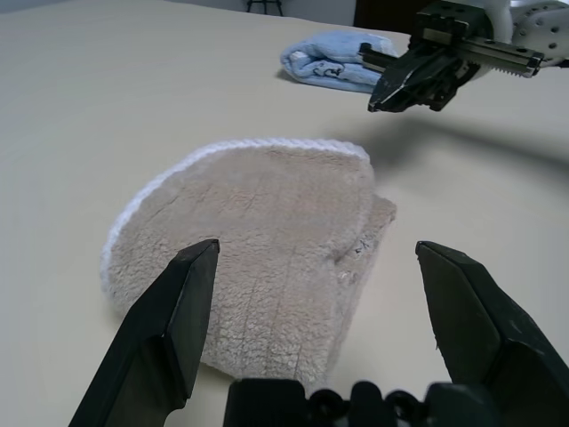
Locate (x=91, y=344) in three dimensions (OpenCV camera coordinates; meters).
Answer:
(-0.109, 0.071, 0.199)

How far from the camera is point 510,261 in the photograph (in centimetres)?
25.1

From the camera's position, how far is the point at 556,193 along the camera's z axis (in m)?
0.312

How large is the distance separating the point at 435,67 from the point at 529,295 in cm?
16.9

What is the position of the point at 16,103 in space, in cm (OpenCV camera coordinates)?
(-32.7, -14.4, 42.7)

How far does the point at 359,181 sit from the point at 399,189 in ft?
0.323

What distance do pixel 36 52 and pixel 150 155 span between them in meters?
0.413

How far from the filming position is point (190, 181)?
0.221 m

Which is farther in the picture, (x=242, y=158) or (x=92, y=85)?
(x=92, y=85)

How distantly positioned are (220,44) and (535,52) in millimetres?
520

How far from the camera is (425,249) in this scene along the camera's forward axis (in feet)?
0.379

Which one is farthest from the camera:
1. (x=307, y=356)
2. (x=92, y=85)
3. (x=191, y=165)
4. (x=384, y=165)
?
(x=92, y=85)

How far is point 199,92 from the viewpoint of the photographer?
18.02 inches

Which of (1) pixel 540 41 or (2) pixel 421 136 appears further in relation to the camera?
(2) pixel 421 136

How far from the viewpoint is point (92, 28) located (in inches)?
26.91

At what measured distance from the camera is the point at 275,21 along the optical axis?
2.419 ft

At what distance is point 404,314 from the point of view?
0.217 meters
